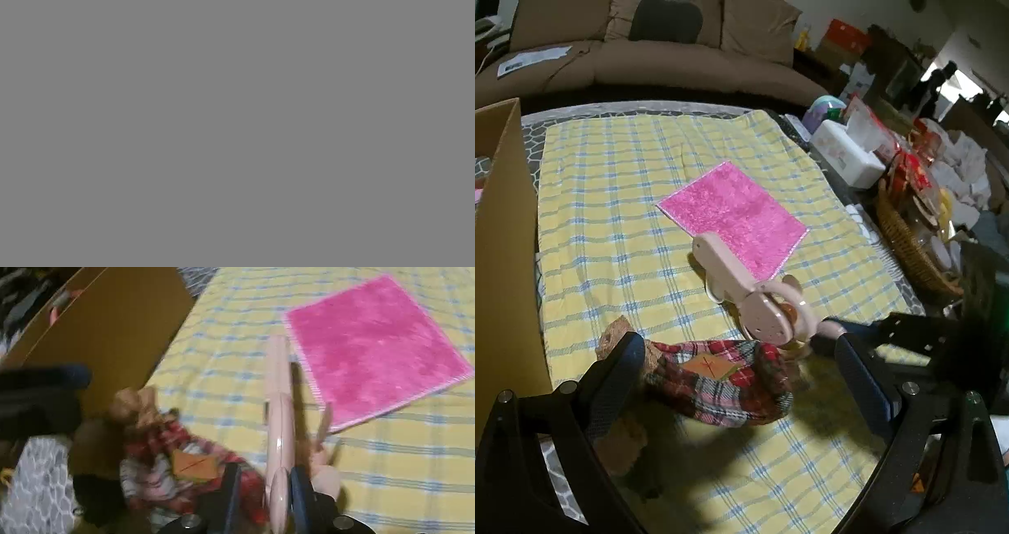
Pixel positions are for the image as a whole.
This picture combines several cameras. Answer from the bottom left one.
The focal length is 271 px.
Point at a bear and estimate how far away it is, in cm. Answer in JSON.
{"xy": [165, 455], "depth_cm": 20.2}
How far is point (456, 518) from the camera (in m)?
0.142
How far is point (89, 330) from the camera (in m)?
0.240
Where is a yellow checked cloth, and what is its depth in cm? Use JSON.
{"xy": [446, 469], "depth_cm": 16.5}
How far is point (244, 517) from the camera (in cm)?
17.6
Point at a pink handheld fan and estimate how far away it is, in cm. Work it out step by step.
Pixel: (280, 434)
Edges: (267, 436), (295, 436)
Size in pixels = 295 - 267 = 28 px
Actual size: about 1.8 cm
Depth = focal length * actual size / size in pixels = 271 * 1.8 / 28 = 17.4 cm
